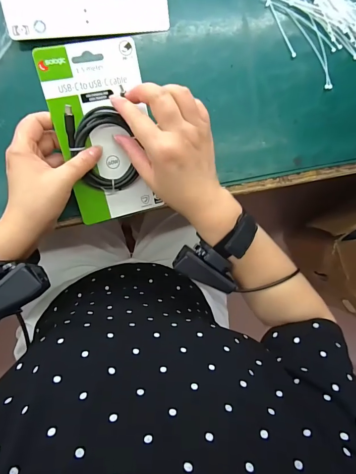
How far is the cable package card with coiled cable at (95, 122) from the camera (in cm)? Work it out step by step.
Edge pixels: (82, 42), (124, 216)
Physical size ≈ 19.3 cm
Apparent size = √((124 - 82)² + (216 - 42)²) = 179 px
Focal length ≈ 310 px
Depth = focal length × physical size / apparent size = 310 × 19.3 / 179 = 33.4 cm
